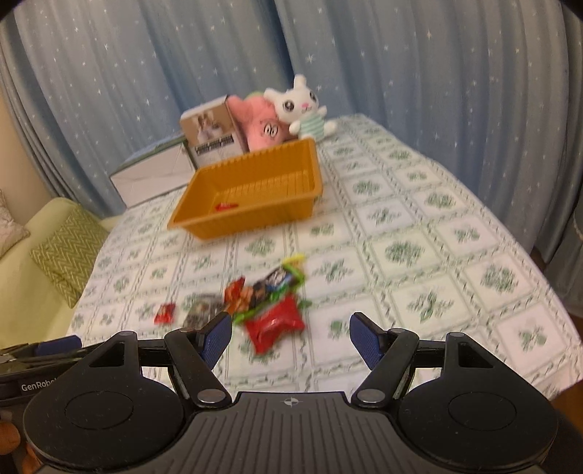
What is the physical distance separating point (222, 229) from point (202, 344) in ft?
1.24

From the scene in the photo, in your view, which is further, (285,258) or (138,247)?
(138,247)

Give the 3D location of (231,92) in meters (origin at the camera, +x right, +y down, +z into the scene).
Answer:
(-0.209, -0.562, 0.825)

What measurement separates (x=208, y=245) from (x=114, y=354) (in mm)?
411

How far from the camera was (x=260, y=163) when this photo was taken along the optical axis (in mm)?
550

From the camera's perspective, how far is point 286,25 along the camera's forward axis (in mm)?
594

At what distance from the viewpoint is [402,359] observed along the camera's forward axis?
0.237ft

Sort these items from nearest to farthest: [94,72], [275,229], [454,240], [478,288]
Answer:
[478,288], [454,240], [275,229], [94,72]

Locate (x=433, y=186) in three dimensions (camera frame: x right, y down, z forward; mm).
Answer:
(248, -115, 419)

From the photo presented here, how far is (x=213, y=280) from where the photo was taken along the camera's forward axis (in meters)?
0.40

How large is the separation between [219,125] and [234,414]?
0.70m

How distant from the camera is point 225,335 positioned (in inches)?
4.49

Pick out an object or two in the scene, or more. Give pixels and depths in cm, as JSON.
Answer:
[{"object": "larger red packet", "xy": [275, 324], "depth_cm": 28.2}, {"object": "orange tray", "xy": [204, 179], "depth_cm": 56.7}]

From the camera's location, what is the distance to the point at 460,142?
0.78 meters

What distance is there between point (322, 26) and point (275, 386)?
86.9 cm

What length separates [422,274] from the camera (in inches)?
11.98

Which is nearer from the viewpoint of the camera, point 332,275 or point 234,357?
point 234,357

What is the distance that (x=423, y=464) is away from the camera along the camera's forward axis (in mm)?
34
